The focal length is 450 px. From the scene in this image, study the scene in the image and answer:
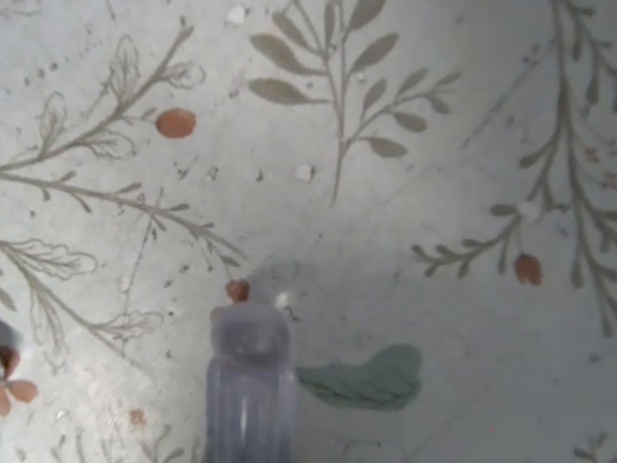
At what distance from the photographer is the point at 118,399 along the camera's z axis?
92 millimetres

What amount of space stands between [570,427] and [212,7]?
107 millimetres

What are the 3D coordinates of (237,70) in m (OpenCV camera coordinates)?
(-0.015, -0.030, 0.089)

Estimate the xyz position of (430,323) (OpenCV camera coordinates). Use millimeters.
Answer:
(24, 18, 96)

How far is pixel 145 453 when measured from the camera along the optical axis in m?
0.094

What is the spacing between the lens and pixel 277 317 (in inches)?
3.61

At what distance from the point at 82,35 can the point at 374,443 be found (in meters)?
0.099

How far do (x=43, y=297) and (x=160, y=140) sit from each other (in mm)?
40

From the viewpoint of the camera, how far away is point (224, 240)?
0.091 m

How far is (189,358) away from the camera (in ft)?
0.304

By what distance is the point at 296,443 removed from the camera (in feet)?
0.311

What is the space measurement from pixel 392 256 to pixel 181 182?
0.045 m

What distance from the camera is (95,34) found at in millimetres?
86

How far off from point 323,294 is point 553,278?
0.150ft

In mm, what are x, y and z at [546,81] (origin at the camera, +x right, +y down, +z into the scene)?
(44, -26, 93)

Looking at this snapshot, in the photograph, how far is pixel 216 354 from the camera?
9.1cm

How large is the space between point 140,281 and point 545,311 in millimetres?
83

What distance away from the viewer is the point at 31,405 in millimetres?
91
